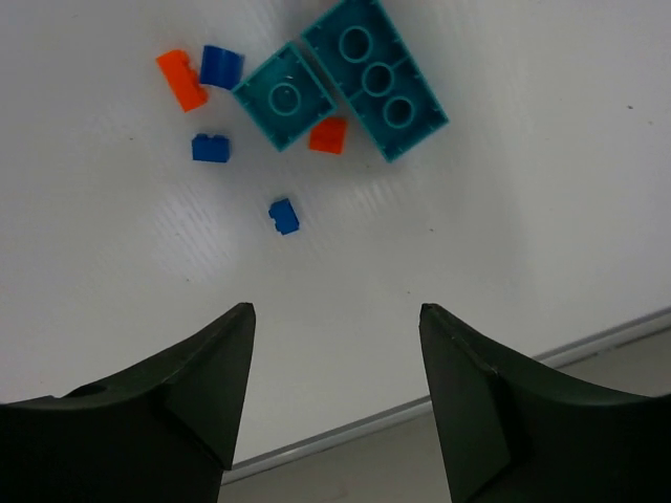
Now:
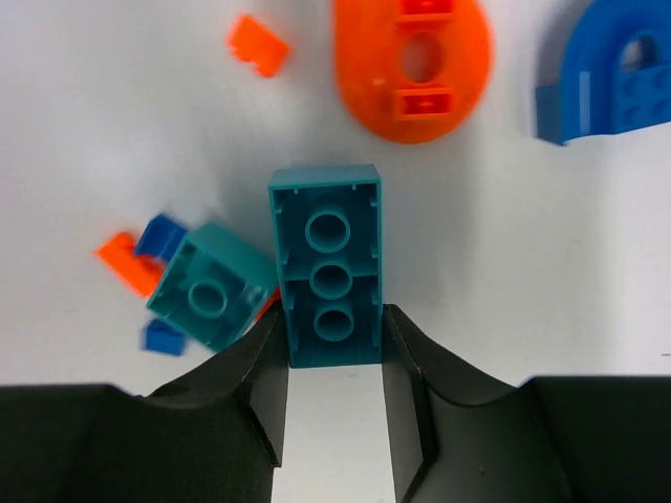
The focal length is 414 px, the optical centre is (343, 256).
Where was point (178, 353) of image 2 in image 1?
[225, 160]
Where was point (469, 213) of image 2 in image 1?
out of view
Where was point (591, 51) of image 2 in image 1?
out of view
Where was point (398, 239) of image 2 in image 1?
[392, 17]
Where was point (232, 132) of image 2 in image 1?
out of view
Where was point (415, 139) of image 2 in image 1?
out of view
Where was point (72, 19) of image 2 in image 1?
out of view
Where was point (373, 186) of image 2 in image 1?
out of view
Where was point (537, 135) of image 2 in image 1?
out of view
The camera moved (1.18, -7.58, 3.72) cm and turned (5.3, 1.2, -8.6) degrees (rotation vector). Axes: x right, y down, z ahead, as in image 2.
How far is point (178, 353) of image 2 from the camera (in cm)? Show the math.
Match in image 1: (225, 160)
Lens distortion: small
Without the rotation = (225, 160) rotated by (-5.3, -1.2, 8.6) degrees = (231, 182)
Parallax in y = 182 − 353 = -171 px
Pixels from centre = 182 − 256 = -74 px
Depth = (focal length × move down − pixels from centre × move ahead) ÷ parallax = (414 × (-7.58) − (-74) × 3.72) ÷ (-171) = (-3138.12 − (-275.28)) ÷ (-171) = -2862.84 ÷ (-171) = 16.7 cm
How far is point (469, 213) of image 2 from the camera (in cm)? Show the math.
Match in image 1: out of view, so can't triangulate
Estimated depth ≈ 14.3 cm
